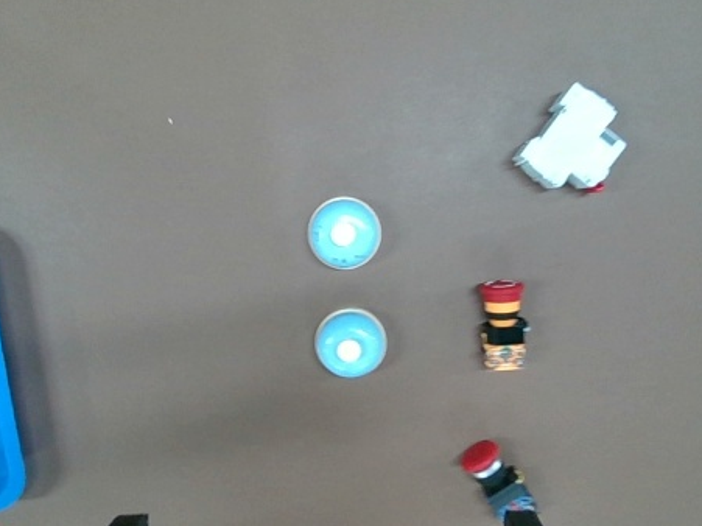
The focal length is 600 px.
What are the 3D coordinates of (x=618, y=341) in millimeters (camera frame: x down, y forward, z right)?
(72, 544, 247)

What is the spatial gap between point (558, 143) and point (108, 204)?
39.6cm

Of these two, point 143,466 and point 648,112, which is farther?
point 143,466

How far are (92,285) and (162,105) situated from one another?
0.18 metres

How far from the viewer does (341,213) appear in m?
0.51

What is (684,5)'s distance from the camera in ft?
1.70

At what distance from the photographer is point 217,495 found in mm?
571

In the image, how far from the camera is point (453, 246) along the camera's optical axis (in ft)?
1.78

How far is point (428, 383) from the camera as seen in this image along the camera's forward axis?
55.4 centimetres

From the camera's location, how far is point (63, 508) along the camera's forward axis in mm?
578

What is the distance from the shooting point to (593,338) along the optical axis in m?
0.54

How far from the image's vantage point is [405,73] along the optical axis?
1.751 feet

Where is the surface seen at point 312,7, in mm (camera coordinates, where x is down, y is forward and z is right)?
(-219, 532, -33)

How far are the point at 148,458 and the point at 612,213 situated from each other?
0.49m

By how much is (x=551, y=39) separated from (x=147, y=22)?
350 millimetres

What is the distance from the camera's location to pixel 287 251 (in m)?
0.55

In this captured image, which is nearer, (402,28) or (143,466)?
(402,28)

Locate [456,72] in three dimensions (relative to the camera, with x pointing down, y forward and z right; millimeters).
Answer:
(-165, 532, 92)

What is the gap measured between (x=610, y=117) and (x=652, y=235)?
117mm

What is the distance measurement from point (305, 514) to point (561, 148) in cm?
40.8
